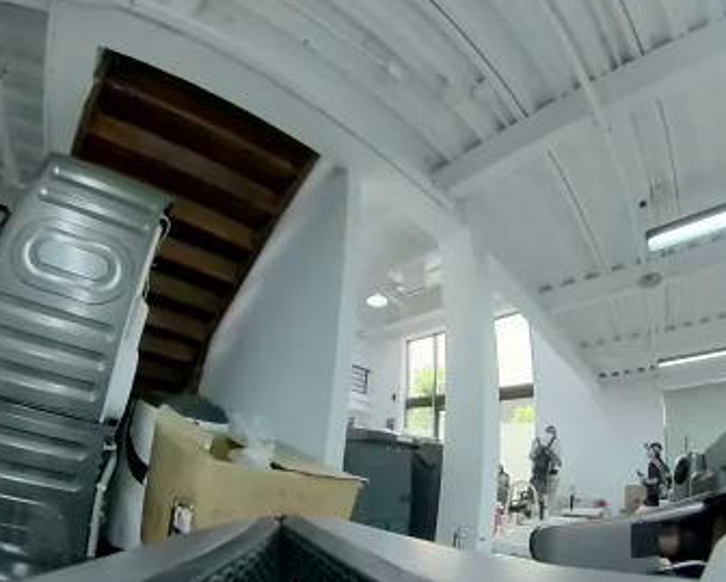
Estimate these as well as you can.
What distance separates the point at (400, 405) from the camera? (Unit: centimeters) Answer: 438.8 centimeters.
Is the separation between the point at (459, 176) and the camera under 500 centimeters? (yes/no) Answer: Yes.
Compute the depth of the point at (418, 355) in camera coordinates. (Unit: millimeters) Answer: 4608 millimeters.
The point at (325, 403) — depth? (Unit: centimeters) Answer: 125.5 centimeters.
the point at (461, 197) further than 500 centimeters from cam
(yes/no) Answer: No.
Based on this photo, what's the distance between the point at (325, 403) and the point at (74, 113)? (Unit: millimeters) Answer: 1926 millimeters.
